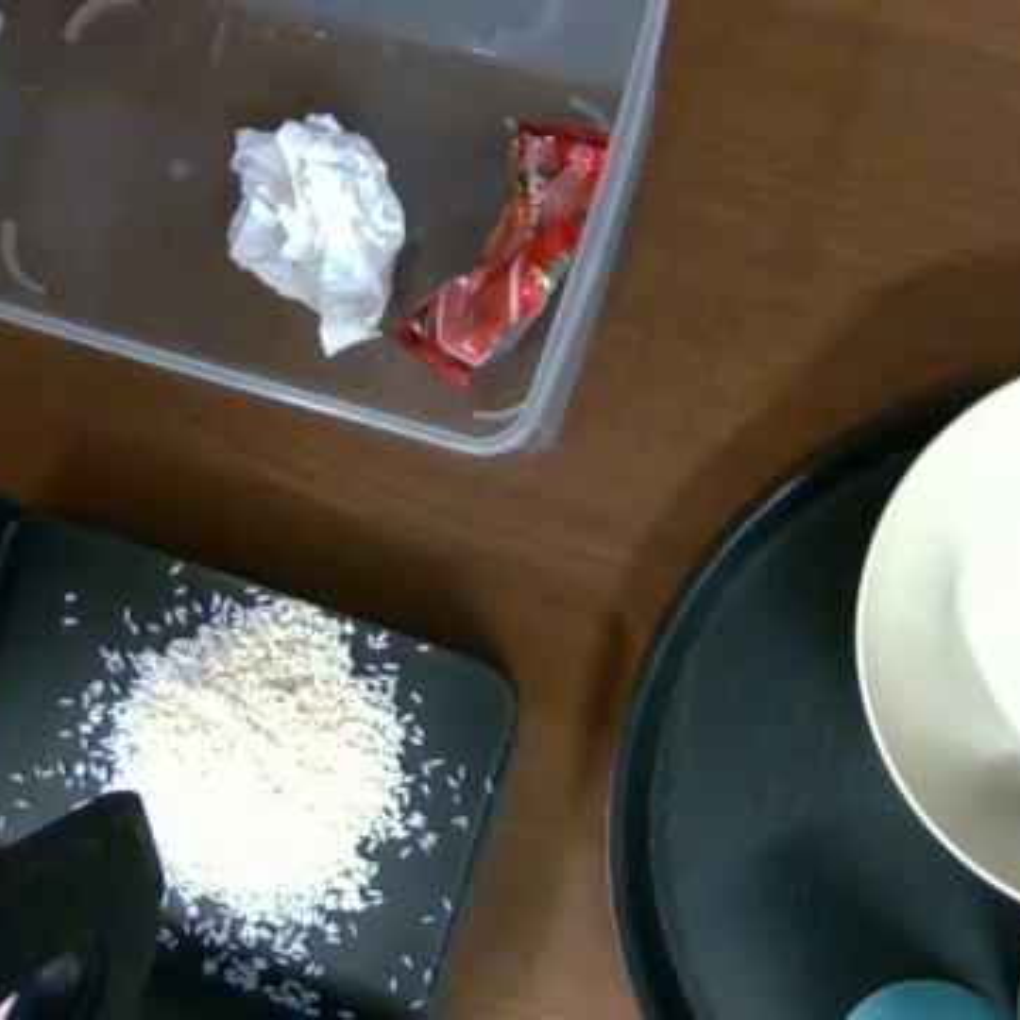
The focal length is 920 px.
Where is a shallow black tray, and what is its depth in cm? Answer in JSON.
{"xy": [800, 902], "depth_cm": 37.0}
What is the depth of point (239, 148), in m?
0.385
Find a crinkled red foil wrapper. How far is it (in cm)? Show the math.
Pixel: (460, 327)
Endpoints: (437, 369), (585, 128)
Apparent size = √((585 - 437)² + (369 - 128)²) = 283 px
Real size ≈ 11.5 cm
Distance = focal length × real size / apparent size = 920 × 11.5 / 283 = 37.4 cm
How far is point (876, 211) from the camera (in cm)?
38.5
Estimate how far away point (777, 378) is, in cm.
38.6
